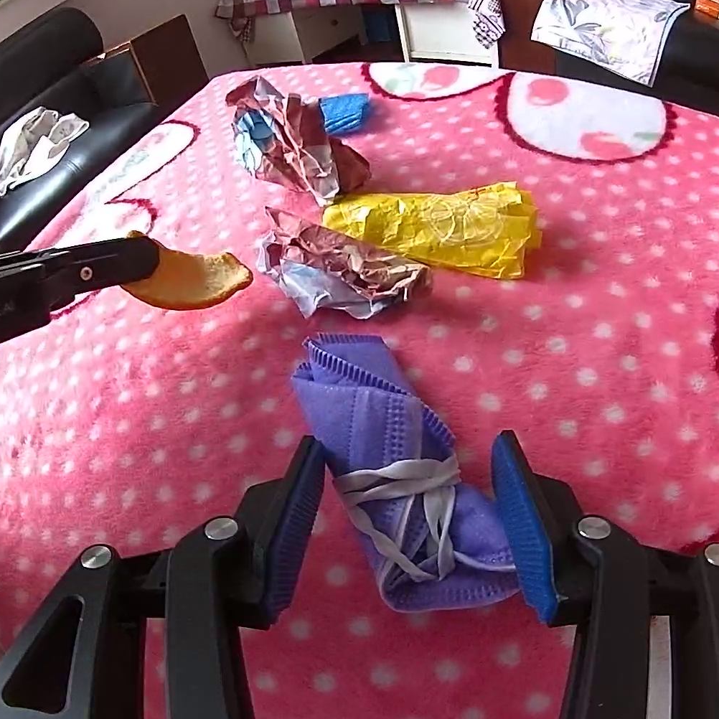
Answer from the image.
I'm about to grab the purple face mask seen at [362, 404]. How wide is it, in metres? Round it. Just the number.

0.03

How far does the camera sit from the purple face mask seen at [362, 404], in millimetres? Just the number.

122

